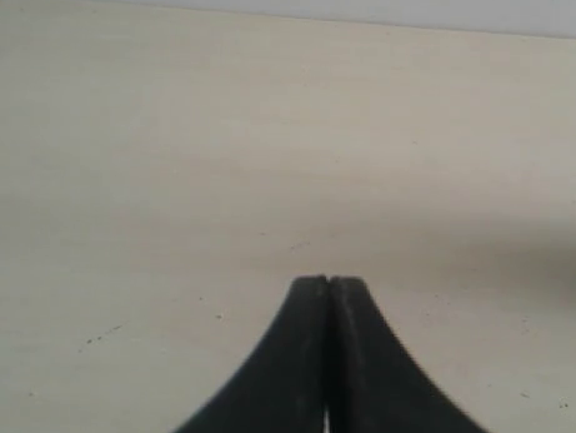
(1) distance camera the surface at [567, 247]
a. 11 in
b. 22 in
c. 8 in
d. 15 in
Solution: d
(2) State how much farther from the camera the surface at [83, 195] is than the surface at [31, 320].
a. 2 in
b. 5 in
c. 3 in
Solution: c
(3) Camera-to-surface at [160, 382] range?
a. 5 in
b. 3 in
c. 8 in
d. 12 in
Solution: d
(4) Check: the surface at [536, 352] nearer than 7 in to camera?
a. Yes
b. No
Solution: b
(5) If you measured from the camera, would the surface at [481, 197] or the surface at [203, 377] be closer?
a. the surface at [481, 197]
b. the surface at [203, 377]
Solution: b
(6) Please compute the straight-line distance between the surface at [567, 247] and the surface at [203, 377].
a. 4 in
b. 21 in
c. 9 in
d. 2 in
Solution: c
